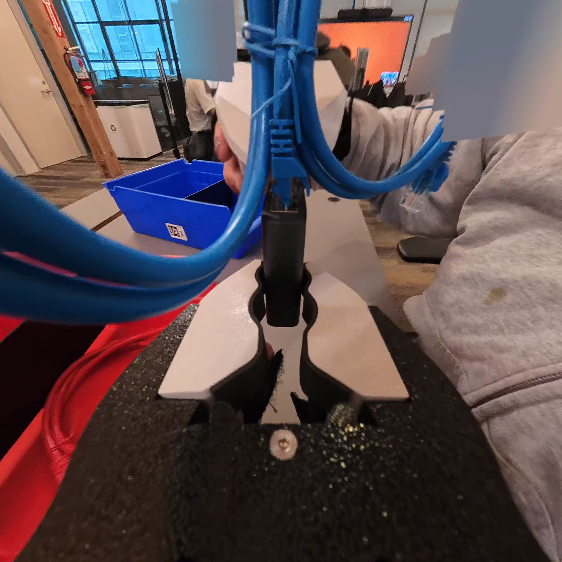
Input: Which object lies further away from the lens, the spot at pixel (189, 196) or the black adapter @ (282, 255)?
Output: spot at pixel (189, 196)
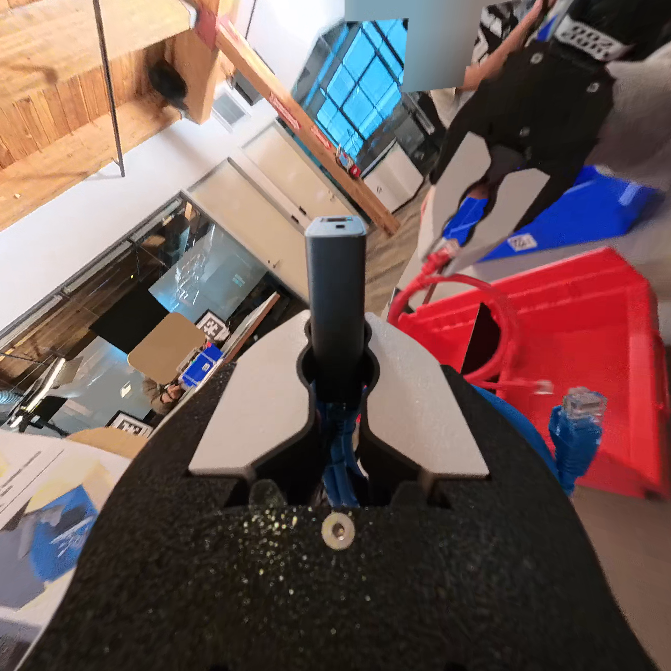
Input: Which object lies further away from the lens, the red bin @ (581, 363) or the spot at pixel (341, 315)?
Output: red bin @ (581, 363)
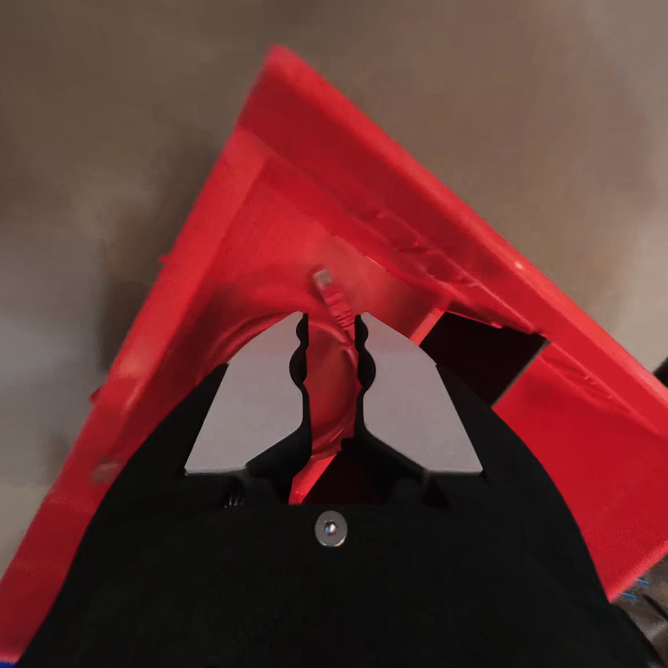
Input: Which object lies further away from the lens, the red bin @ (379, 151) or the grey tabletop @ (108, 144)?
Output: grey tabletop
